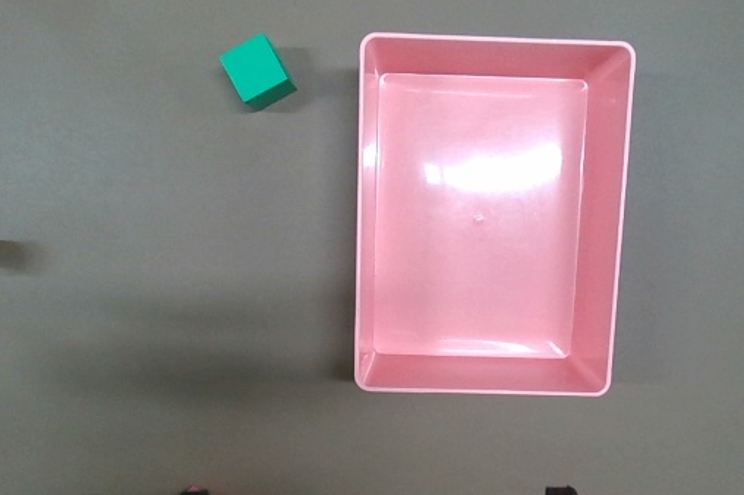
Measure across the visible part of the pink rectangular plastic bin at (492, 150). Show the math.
Real size ≈ 32.5 cm
Edge pixels: (490, 391), (498, 38)
Size in the image = √((498 − 490)² + (391 − 38)²) = 353 px
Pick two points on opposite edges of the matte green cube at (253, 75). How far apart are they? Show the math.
Real size ≈ 5.0 cm
Edge pixels: (234, 86), (280, 60)
Size in the image = √((280 − 234)² + (86 − 60)²) = 53 px
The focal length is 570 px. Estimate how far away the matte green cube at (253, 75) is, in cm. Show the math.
Depth = focal length × real size ÷ size in the image = 570 × 5.0 ÷ 53 = 53.8 cm
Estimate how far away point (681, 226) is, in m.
0.61
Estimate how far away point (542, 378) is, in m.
0.57
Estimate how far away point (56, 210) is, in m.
0.60
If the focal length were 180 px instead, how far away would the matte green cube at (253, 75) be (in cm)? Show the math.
Depth = focal length × real size ÷ size in the image = 180 × 5.0 ÷ 53 = 17.0 cm
